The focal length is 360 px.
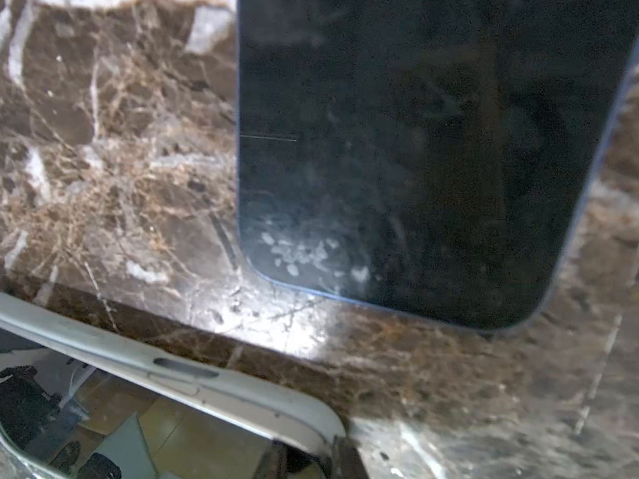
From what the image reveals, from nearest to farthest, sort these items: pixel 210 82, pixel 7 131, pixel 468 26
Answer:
pixel 468 26, pixel 210 82, pixel 7 131

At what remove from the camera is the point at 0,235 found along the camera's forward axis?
0.126 m

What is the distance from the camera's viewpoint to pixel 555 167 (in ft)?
0.215

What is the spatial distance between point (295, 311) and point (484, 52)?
0.070 m

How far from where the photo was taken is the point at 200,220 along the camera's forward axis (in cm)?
10.0

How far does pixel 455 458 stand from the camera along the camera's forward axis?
0.319 ft

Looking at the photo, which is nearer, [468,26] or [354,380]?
[468,26]

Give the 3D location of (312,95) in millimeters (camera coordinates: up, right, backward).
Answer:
(28, -2, -75)

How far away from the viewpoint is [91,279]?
119 millimetres

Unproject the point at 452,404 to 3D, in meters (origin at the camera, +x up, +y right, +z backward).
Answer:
(-0.041, 0.035, -0.093)

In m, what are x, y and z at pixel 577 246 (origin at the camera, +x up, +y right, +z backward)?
(-0.002, 0.053, -0.075)

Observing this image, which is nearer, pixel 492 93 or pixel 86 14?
pixel 492 93

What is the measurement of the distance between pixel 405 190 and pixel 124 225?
3.34 inches

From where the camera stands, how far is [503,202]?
0.229ft

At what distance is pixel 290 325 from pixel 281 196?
0.037 meters

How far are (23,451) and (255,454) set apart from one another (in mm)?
115

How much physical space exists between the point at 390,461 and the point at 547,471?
0.133ft

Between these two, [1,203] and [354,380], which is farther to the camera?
[1,203]

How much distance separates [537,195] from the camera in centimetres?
6.8

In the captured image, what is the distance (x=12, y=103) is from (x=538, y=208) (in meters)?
0.144

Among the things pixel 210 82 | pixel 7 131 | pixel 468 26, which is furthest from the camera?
pixel 7 131

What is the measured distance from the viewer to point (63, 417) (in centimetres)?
13.6

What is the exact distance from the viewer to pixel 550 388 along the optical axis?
85 mm
